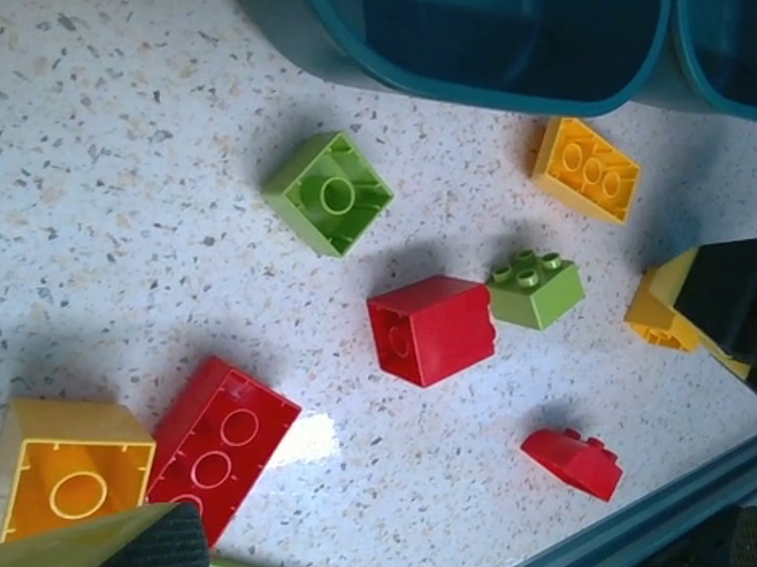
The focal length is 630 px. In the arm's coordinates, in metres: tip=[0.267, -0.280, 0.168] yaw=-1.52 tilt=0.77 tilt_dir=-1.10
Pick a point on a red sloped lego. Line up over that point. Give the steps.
Red sloped lego: pixel (573, 462)
Spot straight below the gripper: (162, 346)
Error right in the image ≈ 0.179 m
Error up in the image ≈ -0.083 m
Image right, in the arm's axes = (cos(yaw), sin(yaw)) = (cos(-1.52), sin(-1.52)) = (0.051, -0.999)
Image up, in the arm's axes = (-sin(yaw), cos(yaw)) = (0.999, 0.051)
Move = error right · image right + error up · image up = 0.179 · (0.051, -0.999) + (-0.083) · (0.999, 0.051) = (-0.074, -0.183) m
New position = tip + move = (0.267, -0.280) + (-0.074, -0.183) = (0.193, -0.463) m
Length of the move = √((-0.074)² + (-0.183)²) = 0.197 m
Lined up before moving (within 0.02 m)? 0.197 ≥ 0.02, so no
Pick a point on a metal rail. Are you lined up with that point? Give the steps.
Metal rail: pixel (589, 543)
Spot straight below the gripper: (162, 346)
Error right in the image ≈ 0.233 m
Error up in the image ≈ -0.163 m
Image right, in the arm's axes = (cos(yaw), sin(yaw)) = (cos(-1.52), sin(-1.52)) = (0.051, -0.999)
Image up, in the arm's axes = (-sin(yaw), cos(yaw)) = (0.999, 0.051)
Move = error right · image right + error up · image up = 0.233 · (0.051, -0.999) + (-0.163) · (0.999, 0.051) = (-0.151, -0.241) m
New position = tip + move = (0.267, -0.280) + (-0.151, -0.241) = (0.116, -0.521) m
Length of the move = √((-0.151)² + (-0.241)²) = 0.284 m
Lined up (within 0.02 m)? 0.284 ≥ 0.02, so no
